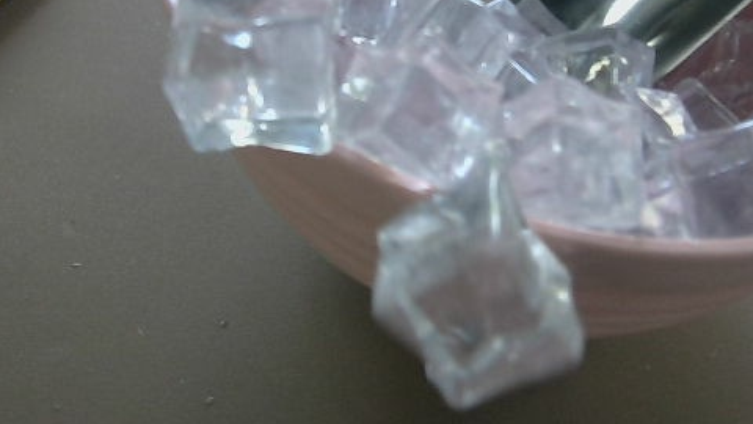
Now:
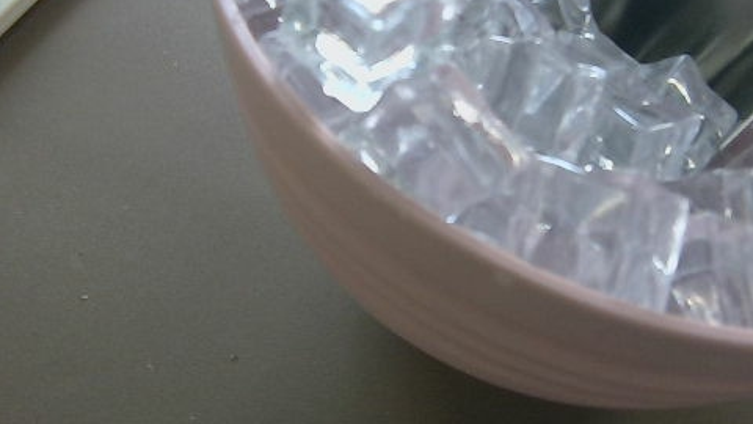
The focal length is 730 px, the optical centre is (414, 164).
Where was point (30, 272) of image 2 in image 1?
[22, 239]
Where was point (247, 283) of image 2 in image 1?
[237, 251]
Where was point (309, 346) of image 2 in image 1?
[298, 313]
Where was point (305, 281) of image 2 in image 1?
[294, 250]
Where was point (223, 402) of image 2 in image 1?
[212, 367]
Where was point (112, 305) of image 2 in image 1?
[103, 272]
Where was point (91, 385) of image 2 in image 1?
[82, 350]
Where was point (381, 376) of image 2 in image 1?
[369, 342]
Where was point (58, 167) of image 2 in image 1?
[50, 136]
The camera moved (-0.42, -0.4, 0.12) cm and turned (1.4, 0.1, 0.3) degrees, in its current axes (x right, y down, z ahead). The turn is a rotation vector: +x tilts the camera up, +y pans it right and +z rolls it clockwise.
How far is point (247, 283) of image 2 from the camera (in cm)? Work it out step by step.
Match in image 1: (237, 251)
Lens distortion: small
Corrected for the turn = (237, 251) rotated by (-1.4, -0.1, -0.3) degrees = (236, 270)
Shift in y = 270 − 283 = -13 px
Pixels from centre = 270 − 164 = 106 px
Depth = (focal length × move down − pixels from centre × move ahead) ÷ shift = (730 × (-0.4) − 106 × 0.12) ÷ (-13) = (-292 − 12.72) ÷ (-13) = -304.72 ÷ (-13) = 23.4 cm
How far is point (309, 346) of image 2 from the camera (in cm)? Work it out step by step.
Match in image 1: (298, 313)
Lens distortion: small
Corrected for the turn = (298, 313) rotated by (-1.4, -0.1, -0.3) degrees = (297, 332)
Shift in y = 332 − 346 = -14 px
Pixels from centre = 332 − 164 = 168 px
Depth = (focal length × move down − pixels from centre × move ahead) ÷ shift = (730 × (-0.4) − 168 × 0.12) ÷ (-14) = (-292 − 20.16) ÷ (-14) = -312.16 ÷ (-14) = 22.3 cm
